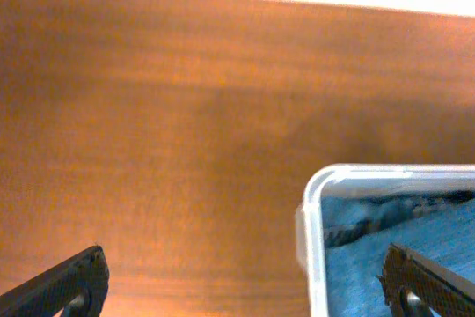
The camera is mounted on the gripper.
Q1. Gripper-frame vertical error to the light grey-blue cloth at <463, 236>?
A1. Down: 8.4cm

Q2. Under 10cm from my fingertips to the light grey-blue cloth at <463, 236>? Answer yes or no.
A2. No

